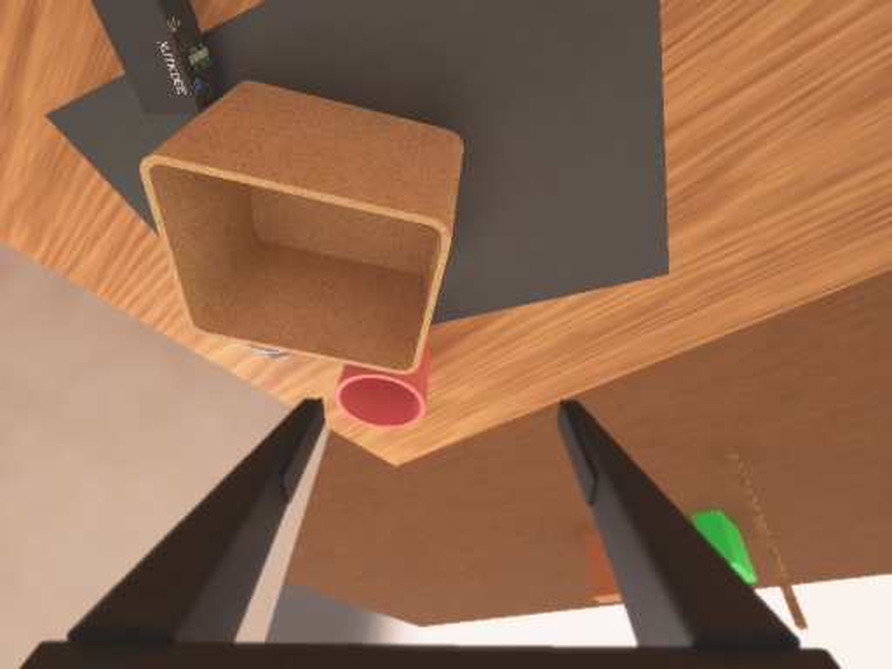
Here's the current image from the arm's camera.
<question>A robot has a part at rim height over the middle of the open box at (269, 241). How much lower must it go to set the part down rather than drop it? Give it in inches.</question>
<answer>4</answer>
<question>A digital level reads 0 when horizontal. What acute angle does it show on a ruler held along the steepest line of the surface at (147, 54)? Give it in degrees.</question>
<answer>0</answer>
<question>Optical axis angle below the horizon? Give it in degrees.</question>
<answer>44</answer>
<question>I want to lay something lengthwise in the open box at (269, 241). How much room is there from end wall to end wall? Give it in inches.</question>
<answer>6</answer>
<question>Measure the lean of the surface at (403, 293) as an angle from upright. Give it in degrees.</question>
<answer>0</answer>
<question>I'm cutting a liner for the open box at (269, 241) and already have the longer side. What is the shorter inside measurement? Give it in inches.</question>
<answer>5</answer>
